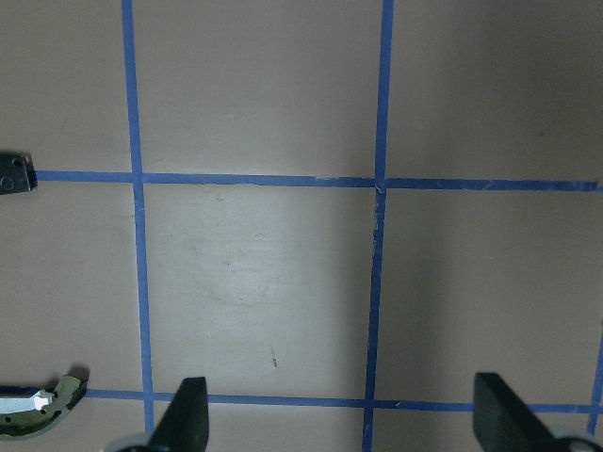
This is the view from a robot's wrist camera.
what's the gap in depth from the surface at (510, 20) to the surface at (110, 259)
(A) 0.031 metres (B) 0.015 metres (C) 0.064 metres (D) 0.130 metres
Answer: C
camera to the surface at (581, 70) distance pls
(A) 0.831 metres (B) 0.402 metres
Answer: B
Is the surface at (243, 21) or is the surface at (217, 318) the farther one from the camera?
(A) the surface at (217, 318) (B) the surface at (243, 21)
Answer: A
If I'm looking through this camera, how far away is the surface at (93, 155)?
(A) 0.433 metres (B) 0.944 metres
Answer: A
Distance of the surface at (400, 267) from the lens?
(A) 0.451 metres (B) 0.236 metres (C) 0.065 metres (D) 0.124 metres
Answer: A
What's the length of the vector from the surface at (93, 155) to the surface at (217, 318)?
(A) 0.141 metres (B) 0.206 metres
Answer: B
